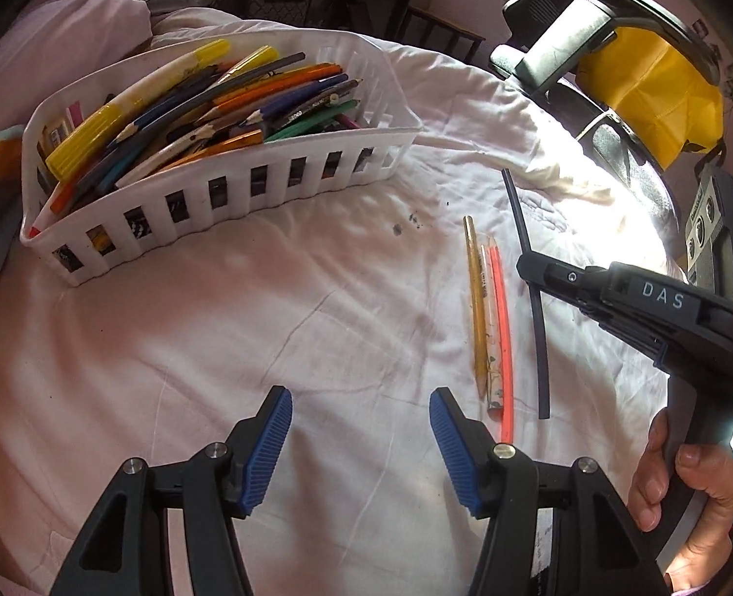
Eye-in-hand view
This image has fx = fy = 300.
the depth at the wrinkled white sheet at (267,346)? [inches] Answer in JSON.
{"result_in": 5.5}

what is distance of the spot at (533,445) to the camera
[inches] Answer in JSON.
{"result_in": 6.2}

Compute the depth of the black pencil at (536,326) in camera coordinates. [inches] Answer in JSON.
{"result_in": 6.3}

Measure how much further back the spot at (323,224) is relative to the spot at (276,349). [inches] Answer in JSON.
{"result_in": 1.8}

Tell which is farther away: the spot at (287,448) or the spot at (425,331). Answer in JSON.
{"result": "spot at (425,331)"}

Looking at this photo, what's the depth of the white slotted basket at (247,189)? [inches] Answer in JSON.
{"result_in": 6.2}

